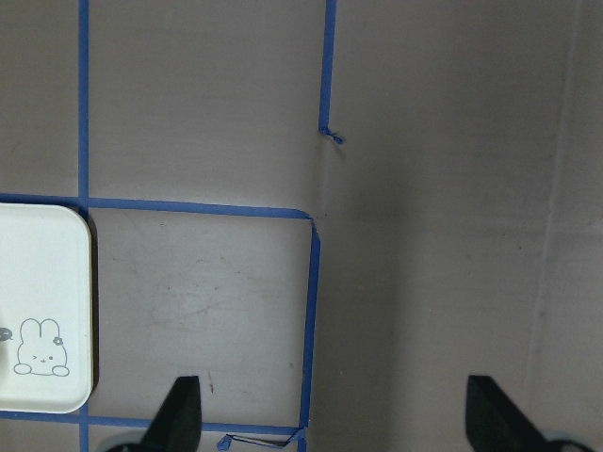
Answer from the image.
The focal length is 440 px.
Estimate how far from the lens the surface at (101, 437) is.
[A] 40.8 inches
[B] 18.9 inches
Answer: [B]
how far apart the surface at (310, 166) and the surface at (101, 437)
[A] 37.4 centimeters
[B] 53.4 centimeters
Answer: [A]
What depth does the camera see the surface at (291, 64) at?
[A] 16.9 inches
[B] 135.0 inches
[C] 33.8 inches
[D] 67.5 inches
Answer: [A]
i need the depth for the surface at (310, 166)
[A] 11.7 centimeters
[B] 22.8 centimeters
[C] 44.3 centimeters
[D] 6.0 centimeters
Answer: [C]
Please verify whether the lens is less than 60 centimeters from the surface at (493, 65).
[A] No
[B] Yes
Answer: [B]
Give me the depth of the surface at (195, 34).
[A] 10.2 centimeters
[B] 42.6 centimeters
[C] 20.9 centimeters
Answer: [B]
